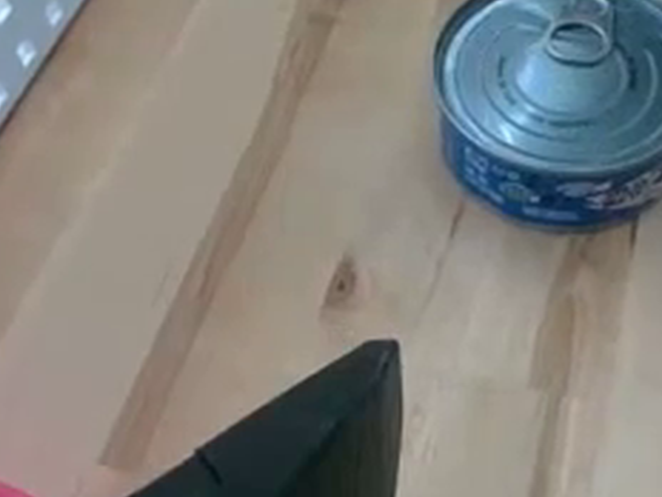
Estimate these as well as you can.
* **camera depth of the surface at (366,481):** 0.089 m
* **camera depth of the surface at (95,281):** 0.298 m
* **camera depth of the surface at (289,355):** 0.274 m
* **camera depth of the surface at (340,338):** 0.274 m
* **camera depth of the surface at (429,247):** 0.287 m
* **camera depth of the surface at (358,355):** 0.102 m
